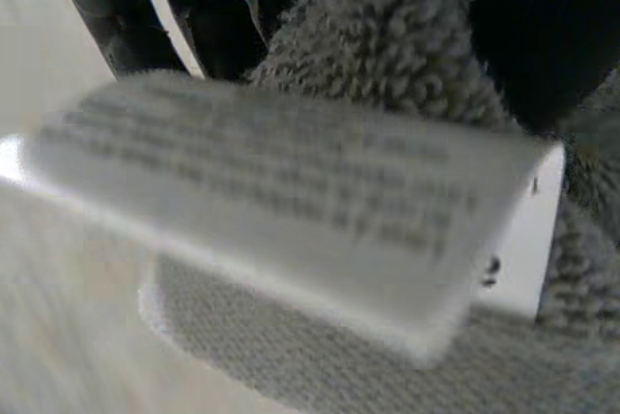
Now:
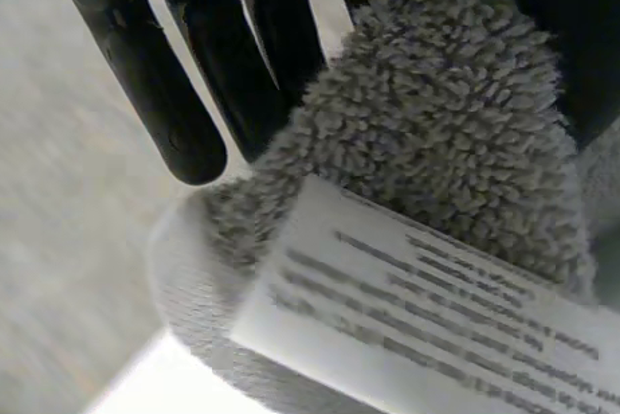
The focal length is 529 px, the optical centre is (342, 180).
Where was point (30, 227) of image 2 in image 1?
out of view
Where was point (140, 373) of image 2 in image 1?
out of view
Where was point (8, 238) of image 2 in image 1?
out of view
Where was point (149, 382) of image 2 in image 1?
out of view
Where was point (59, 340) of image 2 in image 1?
out of view
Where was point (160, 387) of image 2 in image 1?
out of view
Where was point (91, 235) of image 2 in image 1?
out of view
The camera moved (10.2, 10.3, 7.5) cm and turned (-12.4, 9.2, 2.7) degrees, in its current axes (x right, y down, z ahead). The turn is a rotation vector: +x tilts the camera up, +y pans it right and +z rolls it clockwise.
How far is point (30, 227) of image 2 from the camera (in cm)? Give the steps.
Same point in image 1: out of view, so can't triangulate
Estimated depth: about 55.3 cm
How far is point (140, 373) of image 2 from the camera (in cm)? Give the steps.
Same point in image 1: out of view, so can't triangulate
Estimated depth: about 55.2 cm
